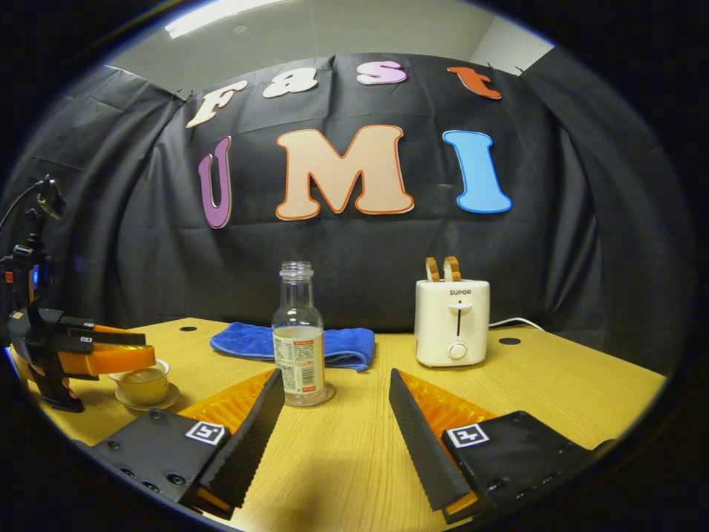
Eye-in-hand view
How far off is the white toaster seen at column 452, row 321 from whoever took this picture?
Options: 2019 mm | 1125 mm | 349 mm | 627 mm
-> 349 mm
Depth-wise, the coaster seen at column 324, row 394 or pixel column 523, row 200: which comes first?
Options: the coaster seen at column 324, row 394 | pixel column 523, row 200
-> the coaster seen at column 324, row 394
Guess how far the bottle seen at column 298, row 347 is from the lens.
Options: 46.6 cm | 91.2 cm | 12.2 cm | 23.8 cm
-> 23.8 cm
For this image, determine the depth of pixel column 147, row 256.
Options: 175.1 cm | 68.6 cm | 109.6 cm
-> 68.6 cm
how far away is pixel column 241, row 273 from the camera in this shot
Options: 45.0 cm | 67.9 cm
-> 67.9 cm
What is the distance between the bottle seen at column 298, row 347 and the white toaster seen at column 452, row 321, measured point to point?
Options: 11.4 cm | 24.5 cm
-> 24.5 cm
